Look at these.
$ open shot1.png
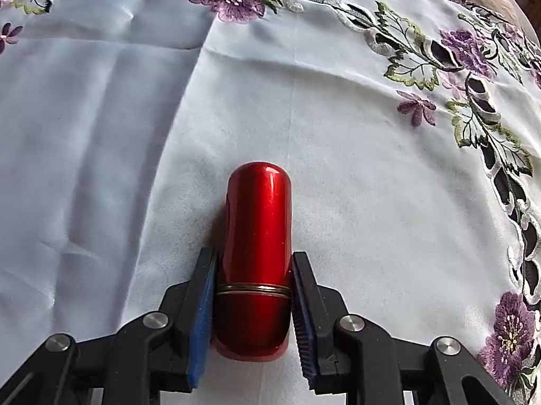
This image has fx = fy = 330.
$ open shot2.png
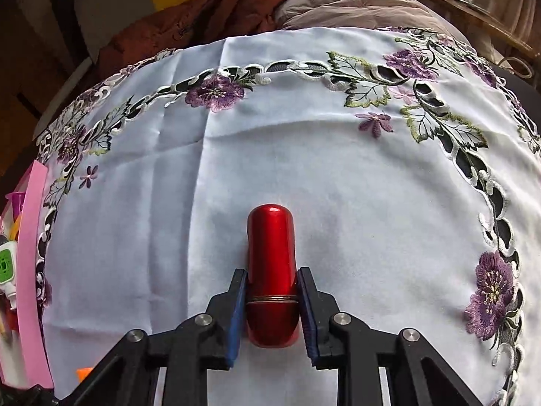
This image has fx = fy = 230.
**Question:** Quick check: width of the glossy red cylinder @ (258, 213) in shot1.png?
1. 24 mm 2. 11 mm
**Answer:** 1

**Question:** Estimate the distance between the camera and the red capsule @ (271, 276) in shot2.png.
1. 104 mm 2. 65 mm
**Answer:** 1

